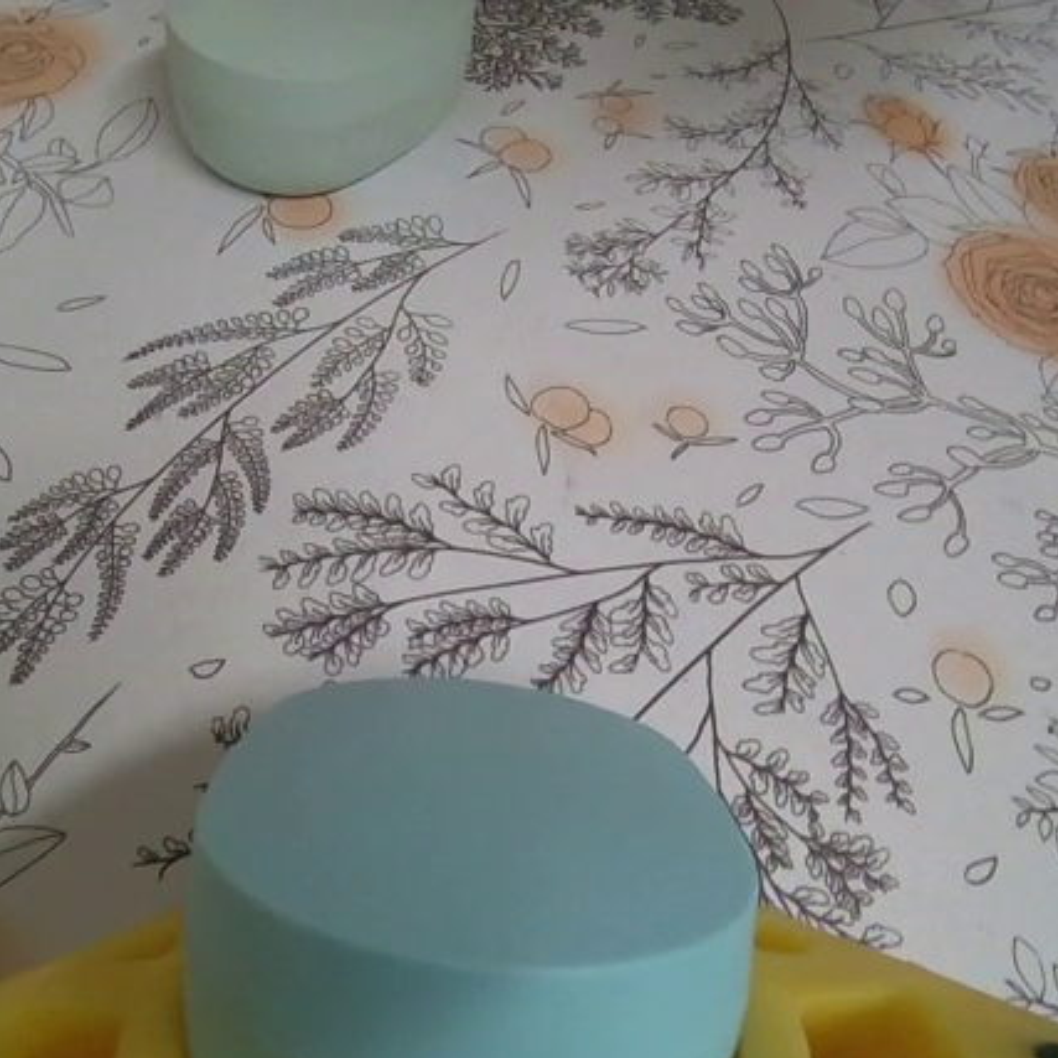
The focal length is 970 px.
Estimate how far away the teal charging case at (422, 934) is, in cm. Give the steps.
Real span ≈ 3.5 cm
Endpoints: (187, 934), (751, 934)
Span in the image = 751 - 187 = 564 px
Distance from the camera = focal length × real span / span in the image = 970 × 3.5 / 564 = 6.0 cm
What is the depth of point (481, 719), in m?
0.080
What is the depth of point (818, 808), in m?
0.119
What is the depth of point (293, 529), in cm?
13.1
